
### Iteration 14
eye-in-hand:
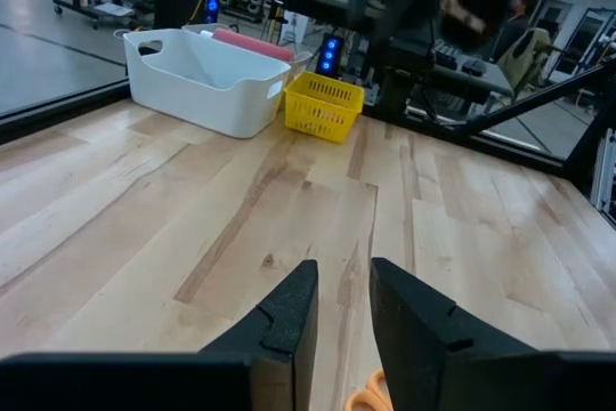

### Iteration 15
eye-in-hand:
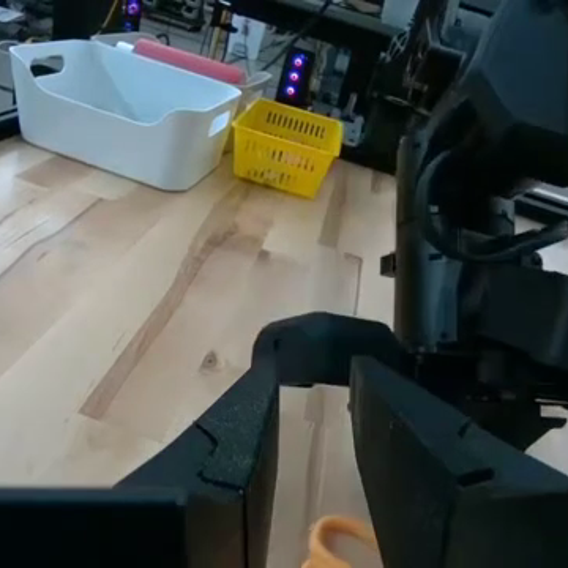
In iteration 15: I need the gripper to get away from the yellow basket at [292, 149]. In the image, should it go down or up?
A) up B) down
B
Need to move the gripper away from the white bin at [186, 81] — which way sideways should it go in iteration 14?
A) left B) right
B
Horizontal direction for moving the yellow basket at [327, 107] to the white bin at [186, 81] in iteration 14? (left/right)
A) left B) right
A
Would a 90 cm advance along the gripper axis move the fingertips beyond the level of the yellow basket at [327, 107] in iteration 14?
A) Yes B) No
A
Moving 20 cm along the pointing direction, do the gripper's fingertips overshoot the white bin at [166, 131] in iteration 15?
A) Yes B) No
B
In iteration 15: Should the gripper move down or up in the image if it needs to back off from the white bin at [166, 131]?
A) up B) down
B
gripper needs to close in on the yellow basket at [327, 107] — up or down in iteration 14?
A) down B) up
B
